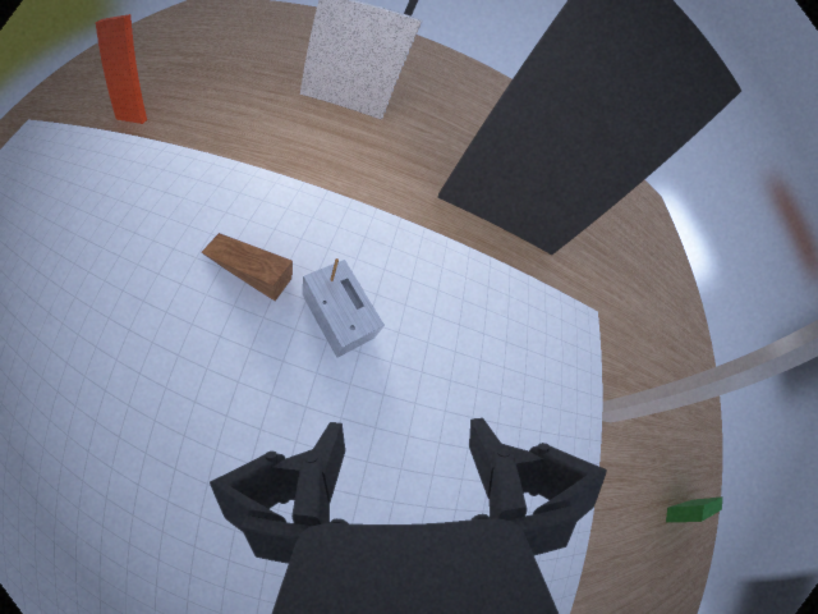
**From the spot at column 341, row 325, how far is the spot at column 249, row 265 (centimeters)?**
Approximately 15.0 cm

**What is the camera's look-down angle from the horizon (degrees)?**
Approximately 59 degrees

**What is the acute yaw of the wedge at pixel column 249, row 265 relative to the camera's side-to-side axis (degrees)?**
Approximately 24 degrees

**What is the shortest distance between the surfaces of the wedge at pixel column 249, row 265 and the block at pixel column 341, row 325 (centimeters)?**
Approximately 2.5 cm

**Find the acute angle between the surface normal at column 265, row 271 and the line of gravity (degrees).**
Approximately 19 degrees

